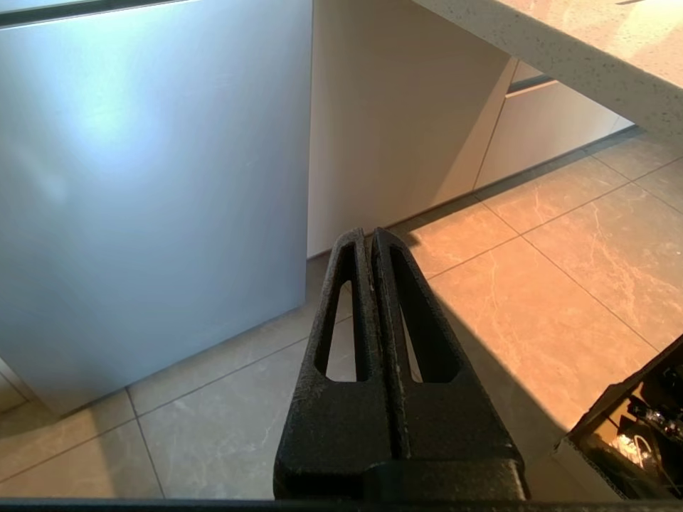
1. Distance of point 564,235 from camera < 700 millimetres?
No.
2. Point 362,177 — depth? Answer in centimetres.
Roughly 104.2 centimetres.
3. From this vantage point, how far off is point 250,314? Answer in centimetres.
Roughly 103.8 centimetres.
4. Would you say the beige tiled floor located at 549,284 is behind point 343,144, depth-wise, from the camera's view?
Yes.
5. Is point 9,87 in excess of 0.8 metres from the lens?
No.
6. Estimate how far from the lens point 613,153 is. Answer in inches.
Roughly 65.3 inches.
